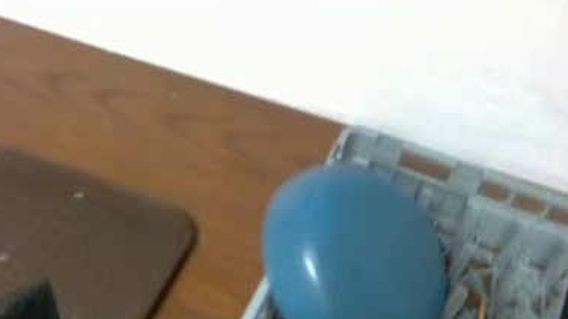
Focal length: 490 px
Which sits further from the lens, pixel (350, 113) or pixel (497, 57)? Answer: pixel (350, 113)
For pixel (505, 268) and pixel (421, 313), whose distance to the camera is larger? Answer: pixel (505, 268)
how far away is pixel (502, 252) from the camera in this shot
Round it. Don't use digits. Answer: fifty-six centimetres
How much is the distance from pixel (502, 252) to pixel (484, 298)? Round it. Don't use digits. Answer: seven centimetres
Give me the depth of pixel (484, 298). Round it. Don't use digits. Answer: fifty-two centimetres
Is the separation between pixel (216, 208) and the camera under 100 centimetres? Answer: yes
